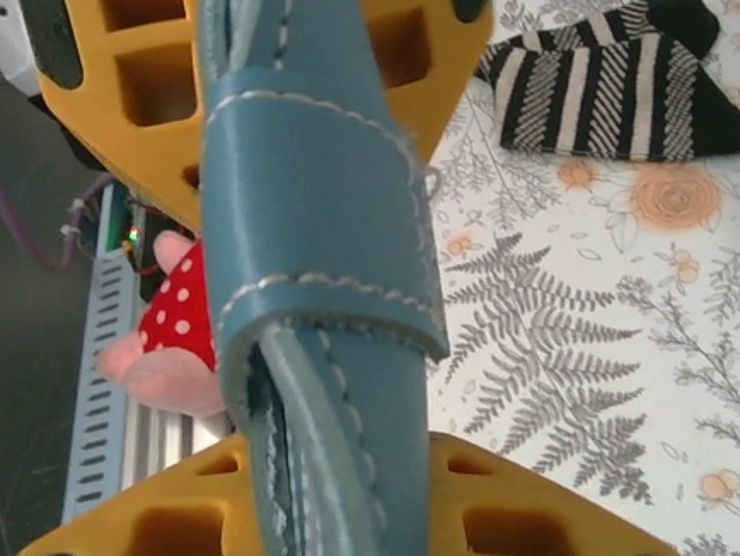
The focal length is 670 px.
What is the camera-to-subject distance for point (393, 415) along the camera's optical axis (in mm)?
62

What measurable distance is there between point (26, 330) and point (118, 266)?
0.086 m

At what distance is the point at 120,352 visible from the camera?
38.4 centimetres

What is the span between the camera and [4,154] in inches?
24.27

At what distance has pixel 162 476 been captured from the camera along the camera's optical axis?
80 millimetres

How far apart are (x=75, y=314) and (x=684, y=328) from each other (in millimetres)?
401

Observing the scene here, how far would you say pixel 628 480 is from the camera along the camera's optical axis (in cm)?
32.2

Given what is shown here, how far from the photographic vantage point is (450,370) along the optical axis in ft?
1.231

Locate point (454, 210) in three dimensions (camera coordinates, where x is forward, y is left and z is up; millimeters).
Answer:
(422, -53, 43)

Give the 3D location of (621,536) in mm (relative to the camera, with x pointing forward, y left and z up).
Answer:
(68, -25, -25)

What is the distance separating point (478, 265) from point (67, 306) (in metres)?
0.307

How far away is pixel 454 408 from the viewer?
1.198 feet

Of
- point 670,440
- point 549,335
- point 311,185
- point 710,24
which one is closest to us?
point 311,185

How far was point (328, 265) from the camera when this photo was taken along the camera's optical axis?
0.061 metres

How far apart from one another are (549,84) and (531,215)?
0.093 meters

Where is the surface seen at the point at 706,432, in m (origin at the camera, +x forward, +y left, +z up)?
(0.320, -0.155, -0.071)

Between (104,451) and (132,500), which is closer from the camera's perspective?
(132,500)

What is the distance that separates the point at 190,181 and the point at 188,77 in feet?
0.050

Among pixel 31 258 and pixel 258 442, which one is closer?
pixel 258 442

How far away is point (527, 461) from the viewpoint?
34.0cm

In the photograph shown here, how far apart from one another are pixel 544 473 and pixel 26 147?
21.09 inches

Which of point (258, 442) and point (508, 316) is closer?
point (258, 442)

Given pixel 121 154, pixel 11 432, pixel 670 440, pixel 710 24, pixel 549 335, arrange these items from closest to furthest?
pixel 121 154
pixel 670 440
pixel 549 335
pixel 710 24
pixel 11 432
